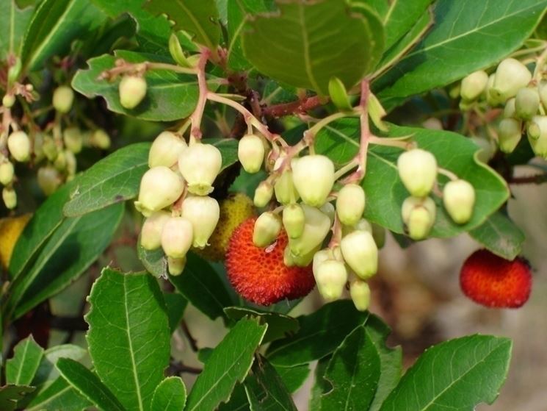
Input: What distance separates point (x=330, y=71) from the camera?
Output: 24.5 cm from the camera.
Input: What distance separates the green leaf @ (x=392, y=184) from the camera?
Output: 24.8 cm from the camera.
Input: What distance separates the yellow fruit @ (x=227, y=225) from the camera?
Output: 28.8 cm from the camera.
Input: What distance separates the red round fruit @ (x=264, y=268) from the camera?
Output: 27.1 cm from the camera.
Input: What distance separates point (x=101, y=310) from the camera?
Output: 27.4 cm from the camera.
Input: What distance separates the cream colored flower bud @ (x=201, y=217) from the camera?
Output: 24.9 cm from the camera.
